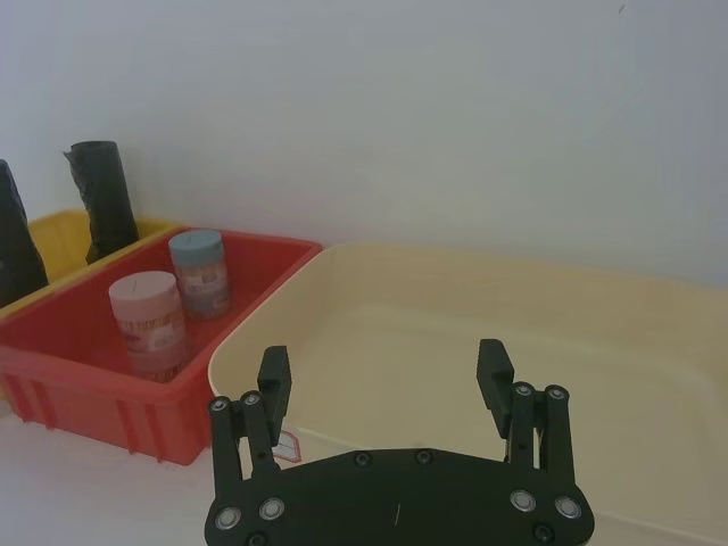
Q1. Between the point at (x=57, y=226) and the point at (x=383, y=484), which is at greater depth? Reply in plain English.
A1. Given the point at (x=57, y=226) and the point at (x=383, y=484), the farther one from the lens is the point at (x=57, y=226).

Q2. the depth at the point at (x=496, y=527) (mm)? Reply in plain English.
A2. Looking through the camera, the point at (x=496, y=527) is about 96 millimeters away.

Q3. Along the viewing direction, how far away is the point at (x=304, y=261) (mm)? Reply in plain English.
A3. From the viewpoint of this photo, the point at (x=304, y=261) is 421 millimeters away.

Q4. Distance of the point at (x=353, y=429) from the lens (mm)? Reply in plain English.
A4. In this image, the depth of the point at (x=353, y=429) is roughly 328 millimeters.

Q5. Distance from the point at (x=304, y=261) to the point at (x=57, y=226) (mm)? Reply in plain English.
A5. The segment joining the point at (x=57, y=226) and the point at (x=304, y=261) has a length of 348 millimeters.

